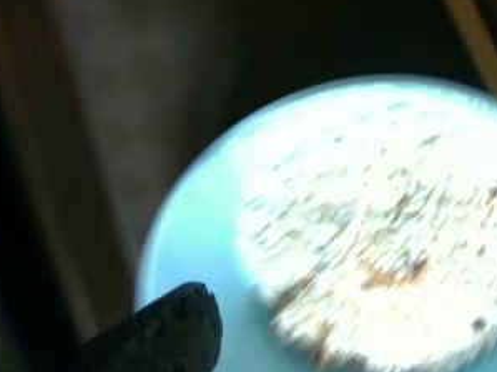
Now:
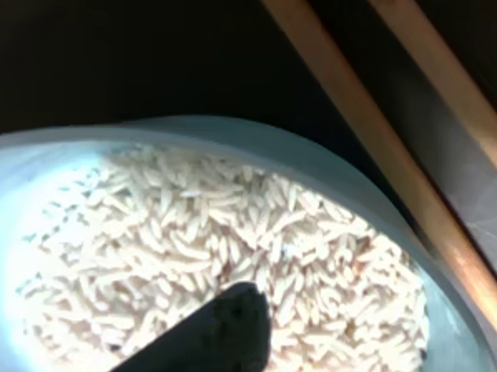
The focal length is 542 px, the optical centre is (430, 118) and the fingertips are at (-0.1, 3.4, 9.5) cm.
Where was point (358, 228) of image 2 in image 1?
[493, 182]
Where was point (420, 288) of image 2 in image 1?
out of view
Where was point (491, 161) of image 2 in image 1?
out of view
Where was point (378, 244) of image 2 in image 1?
out of view
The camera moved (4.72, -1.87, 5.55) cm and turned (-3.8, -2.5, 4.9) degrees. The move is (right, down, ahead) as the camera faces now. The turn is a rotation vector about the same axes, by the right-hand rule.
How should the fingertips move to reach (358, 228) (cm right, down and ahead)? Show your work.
Same point in image 1: (493, 182)
Lens distortion: small
Without the rotation = (493, 182) rotated by (3.8, 2.5, -4.9) degrees = (520, 139)
Shift in x = 520 - 358 = 162 px
Pixels from centre = 520 - 430 = 90 px
Depth = (focal length * move right - pixels from centre * move ahead) / shift = (542 * 4.72 - 90 * 5.55) / 162 = (2558.24 - 499.5) / 162 = 2058.74 / 162 = 12.7 cm
Right of the camera = (x - centre x) * depth / focal length = (358 - 430) * 12.7 / 542 = -1.7 cm
Down from the camera = (y - centre y) * depth / focal length = (228 - 118) * 12.7 / 542 = 2.6 cm
From the fingertips = (right, down, depth) - fingertips = (-1.7, 2.6, 12.7) - (-0.1, 3.4, 9.5) = (-1.6, -0.8, 3.2) cm
Is that point where the fingertips would close? no
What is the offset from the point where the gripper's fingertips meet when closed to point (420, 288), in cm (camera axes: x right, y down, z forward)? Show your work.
Same point in image 1: out of view, so can't triangulate
Depth ~ 12.3 cm
Right of the camera = (x - centre x) * depth / focal length = (420 - 430) * 12.3 / 542 = -0.2 cm
Down from the camera = (y - centre y) * depth / focal length = (288 - 118) * 12.3 / 542 = 3.9 cm
From the fingertips = (right, down, depth) - fingertips = (-0.2, 3.9, 12.3) - (-0.1, 3.4, 9.5) = (-0.1, 0.5, 2.8) cm
Is that point where the fingertips would close? no
